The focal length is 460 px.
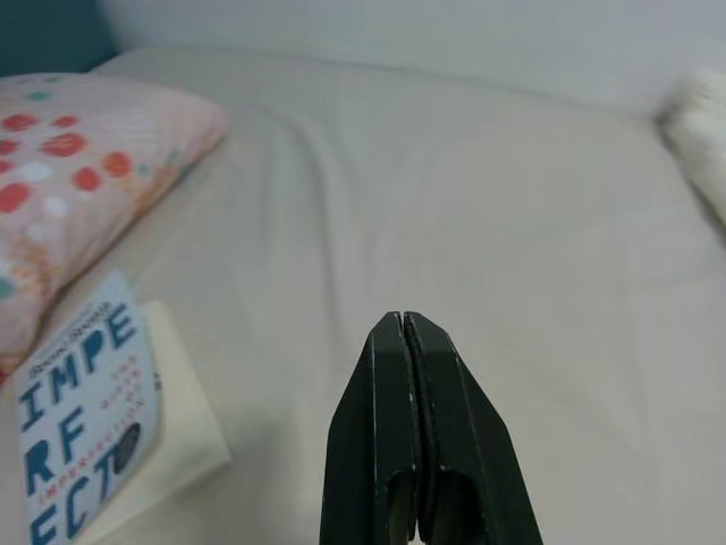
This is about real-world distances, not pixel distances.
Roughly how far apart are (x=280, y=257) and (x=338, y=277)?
7.6 cm

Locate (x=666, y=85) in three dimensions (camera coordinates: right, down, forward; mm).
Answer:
(545, -325, 805)

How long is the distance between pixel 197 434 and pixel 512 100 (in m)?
0.757

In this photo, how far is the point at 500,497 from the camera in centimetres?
6.2

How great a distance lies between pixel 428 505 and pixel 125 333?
39.5cm

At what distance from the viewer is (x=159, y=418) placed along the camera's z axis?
0.340 metres

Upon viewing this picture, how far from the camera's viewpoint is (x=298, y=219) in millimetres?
574

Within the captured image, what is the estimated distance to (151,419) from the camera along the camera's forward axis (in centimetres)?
33.9

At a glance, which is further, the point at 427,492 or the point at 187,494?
the point at 187,494

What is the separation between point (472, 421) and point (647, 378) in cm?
45.6

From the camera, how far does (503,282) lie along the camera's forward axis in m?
0.512

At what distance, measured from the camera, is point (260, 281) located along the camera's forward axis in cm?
50.5

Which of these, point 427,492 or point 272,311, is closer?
point 427,492

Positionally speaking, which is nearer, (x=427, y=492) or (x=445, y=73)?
(x=427, y=492)

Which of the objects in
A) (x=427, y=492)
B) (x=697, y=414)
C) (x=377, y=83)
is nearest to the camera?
(x=427, y=492)

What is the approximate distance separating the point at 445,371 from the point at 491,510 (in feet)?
0.079

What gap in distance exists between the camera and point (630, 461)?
1.261ft

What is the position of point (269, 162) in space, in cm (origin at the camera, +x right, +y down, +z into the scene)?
(-13.2, -15.3, 66.1)

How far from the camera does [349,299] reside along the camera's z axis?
485 millimetres

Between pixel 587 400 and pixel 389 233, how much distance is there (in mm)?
277

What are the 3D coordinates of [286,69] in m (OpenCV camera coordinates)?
(-0.140, -0.375, 0.860)

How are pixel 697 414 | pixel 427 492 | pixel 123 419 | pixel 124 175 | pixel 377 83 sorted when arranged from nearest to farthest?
pixel 427 492 < pixel 123 419 < pixel 697 414 < pixel 124 175 < pixel 377 83

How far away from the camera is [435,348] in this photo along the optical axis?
0.086m
